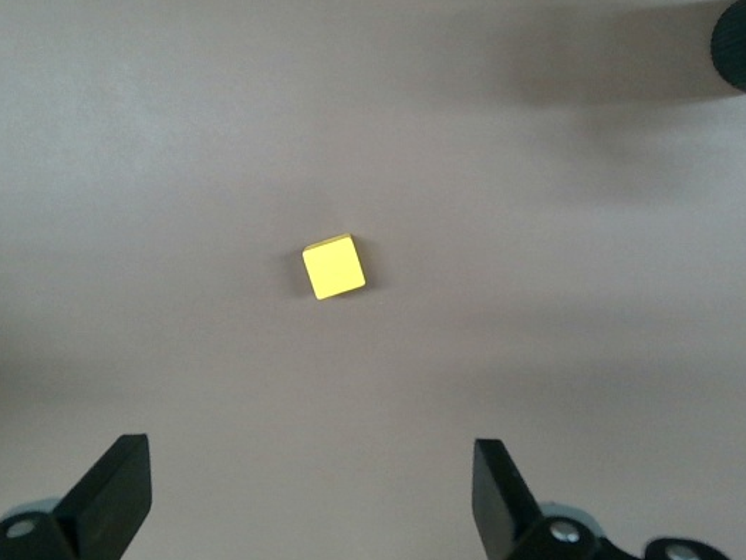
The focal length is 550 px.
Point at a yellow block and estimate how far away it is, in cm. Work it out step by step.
Pixel: (331, 260)
Endpoints: (325, 241), (341, 291)
Apparent size = sqrt((341 - 325)^2 + (291 - 241)^2) = 52 px
True size: about 5.0 cm
Depth = focal length * true size / apparent size = 550 * 5.0 / 52 = 52.9 cm
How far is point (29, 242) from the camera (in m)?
0.573
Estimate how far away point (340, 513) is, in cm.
60.7
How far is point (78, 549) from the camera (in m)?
0.115
